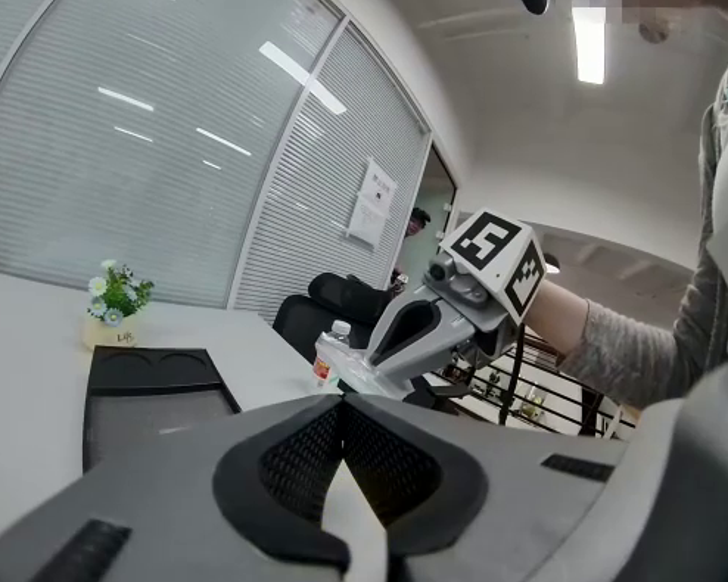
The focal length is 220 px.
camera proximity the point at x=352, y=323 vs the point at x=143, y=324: the point at x=143, y=324
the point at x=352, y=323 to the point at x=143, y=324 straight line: 68.7cm
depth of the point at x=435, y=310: 21.4cm
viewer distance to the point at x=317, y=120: 86.1cm
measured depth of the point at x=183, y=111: 47.2cm
